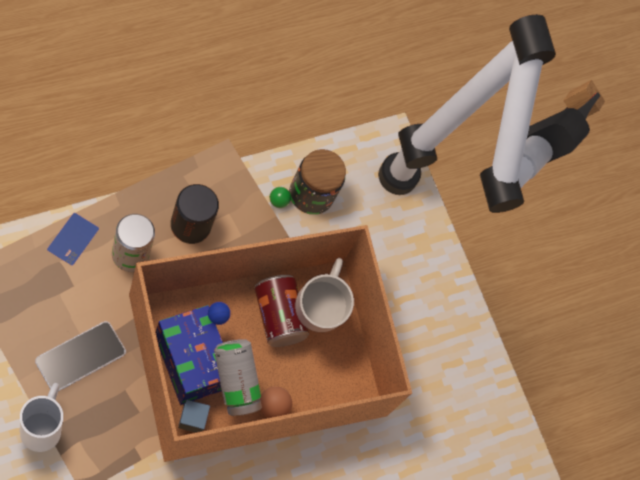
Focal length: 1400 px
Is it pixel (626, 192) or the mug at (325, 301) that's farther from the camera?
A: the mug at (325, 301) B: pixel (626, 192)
B: pixel (626, 192)
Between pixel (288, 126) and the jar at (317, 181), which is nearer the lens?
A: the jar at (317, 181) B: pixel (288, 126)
A: the jar at (317, 181)
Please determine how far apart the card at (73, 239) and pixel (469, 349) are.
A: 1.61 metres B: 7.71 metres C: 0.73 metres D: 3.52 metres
C: 0.73 metres
